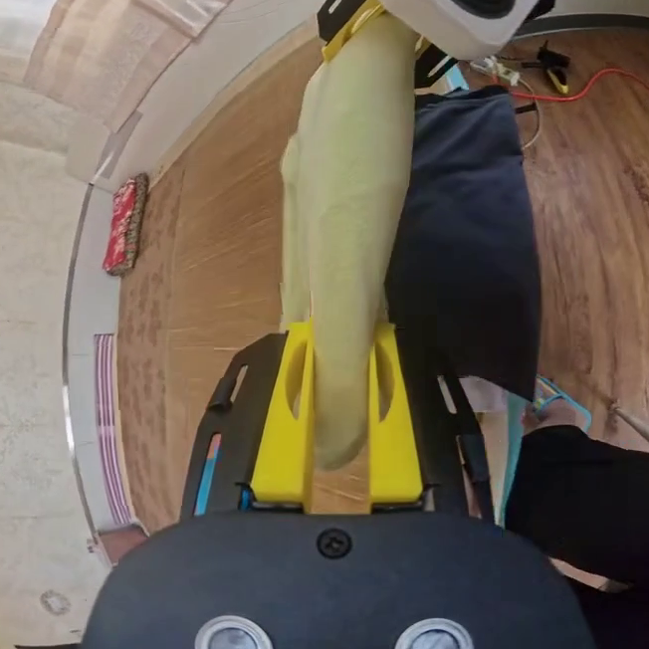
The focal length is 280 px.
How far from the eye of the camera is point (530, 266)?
0.623 feet

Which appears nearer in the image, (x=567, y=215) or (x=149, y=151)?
(x=567, y=215)

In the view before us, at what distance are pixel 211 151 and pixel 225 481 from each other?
1.06 meters

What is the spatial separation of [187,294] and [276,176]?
46.2 cm

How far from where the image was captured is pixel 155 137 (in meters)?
1.12

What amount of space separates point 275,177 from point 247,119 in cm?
33.4

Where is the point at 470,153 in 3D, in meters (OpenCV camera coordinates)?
(0.138, -0.166, 0.220)

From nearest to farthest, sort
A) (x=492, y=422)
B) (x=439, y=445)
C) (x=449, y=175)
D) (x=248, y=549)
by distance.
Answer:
1. (x=248, y=549)
2. (x=439, y=445)
3. (x=449, y=175)
4. (x=492, y=422)

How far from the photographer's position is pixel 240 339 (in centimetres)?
60.7

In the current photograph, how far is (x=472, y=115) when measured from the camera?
0.716 feet

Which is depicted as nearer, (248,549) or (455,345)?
(248,549)

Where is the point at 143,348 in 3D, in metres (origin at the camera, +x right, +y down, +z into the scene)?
(-0.802, 0.107, 1.110)

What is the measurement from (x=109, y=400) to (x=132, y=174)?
138.8cm

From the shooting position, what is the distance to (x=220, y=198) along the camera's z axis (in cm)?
73.5

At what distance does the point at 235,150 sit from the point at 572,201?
1010 millimetres

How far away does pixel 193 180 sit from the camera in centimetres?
90.0

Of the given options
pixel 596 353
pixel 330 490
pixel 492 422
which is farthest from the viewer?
pixel 596 353

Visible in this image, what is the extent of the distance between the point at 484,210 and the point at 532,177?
764 mm

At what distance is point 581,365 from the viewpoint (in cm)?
56.1

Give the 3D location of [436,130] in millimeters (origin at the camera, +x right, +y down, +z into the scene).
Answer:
(114, -205, 241)

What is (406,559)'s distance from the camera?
0.138 ft

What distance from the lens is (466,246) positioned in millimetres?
218
